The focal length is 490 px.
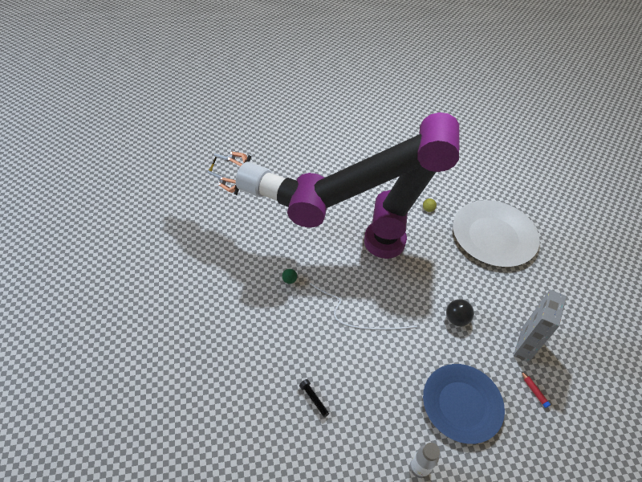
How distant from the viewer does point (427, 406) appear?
3.571ft

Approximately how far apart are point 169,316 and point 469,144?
1096 mm

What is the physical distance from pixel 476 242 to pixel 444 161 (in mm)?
410

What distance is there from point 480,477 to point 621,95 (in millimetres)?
1539

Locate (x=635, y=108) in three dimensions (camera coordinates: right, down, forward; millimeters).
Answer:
(1144, -484, 1802)

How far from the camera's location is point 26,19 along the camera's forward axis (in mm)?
2062

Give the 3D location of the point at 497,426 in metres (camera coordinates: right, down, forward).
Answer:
(0.381, 0.400, 1.064)

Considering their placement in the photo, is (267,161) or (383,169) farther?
(267,161)

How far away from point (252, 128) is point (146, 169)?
37.2 centimetres

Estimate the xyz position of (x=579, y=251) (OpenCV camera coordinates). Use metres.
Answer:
(0.726, 0.028, 1.388)

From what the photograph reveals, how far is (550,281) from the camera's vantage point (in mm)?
1321

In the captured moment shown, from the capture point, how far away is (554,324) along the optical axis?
1.036 meters

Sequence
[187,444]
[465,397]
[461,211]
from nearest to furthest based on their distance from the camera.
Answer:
[187,444], [465,397], [461,211]

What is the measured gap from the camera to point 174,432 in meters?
1.055

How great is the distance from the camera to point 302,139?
164.6cm

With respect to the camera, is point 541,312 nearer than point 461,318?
Yes

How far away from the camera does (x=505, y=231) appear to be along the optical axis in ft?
4.653

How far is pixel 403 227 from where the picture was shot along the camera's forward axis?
4.105 ft

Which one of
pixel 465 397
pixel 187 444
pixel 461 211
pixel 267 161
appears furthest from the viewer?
pixel 267 161

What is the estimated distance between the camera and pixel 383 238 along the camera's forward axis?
132.2 cm

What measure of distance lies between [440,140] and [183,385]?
0.778 meters

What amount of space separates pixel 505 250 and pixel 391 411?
575 mm

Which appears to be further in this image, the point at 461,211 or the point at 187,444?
the point at 461,211
